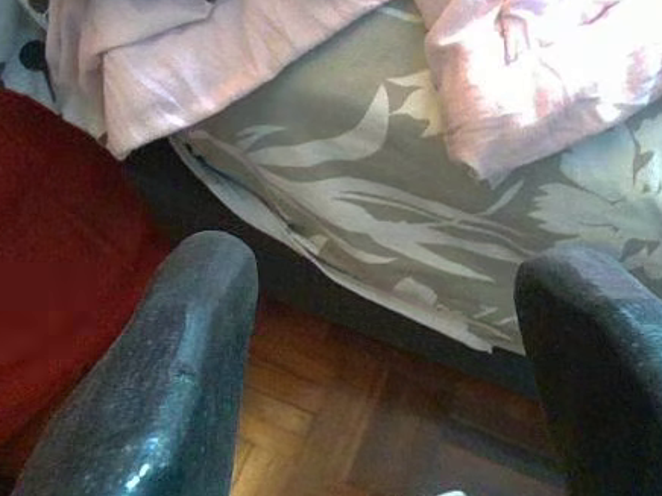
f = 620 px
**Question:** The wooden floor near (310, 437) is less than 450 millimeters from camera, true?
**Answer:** Nope

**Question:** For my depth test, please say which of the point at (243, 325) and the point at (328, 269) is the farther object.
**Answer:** point at (328, 269)

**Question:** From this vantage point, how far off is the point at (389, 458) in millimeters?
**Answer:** 650

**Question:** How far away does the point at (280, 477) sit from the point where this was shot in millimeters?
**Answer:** 652

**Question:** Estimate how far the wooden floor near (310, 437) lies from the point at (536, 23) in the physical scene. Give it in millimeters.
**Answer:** 513

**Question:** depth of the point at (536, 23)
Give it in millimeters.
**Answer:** 269

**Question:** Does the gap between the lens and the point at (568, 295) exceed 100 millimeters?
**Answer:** Nope

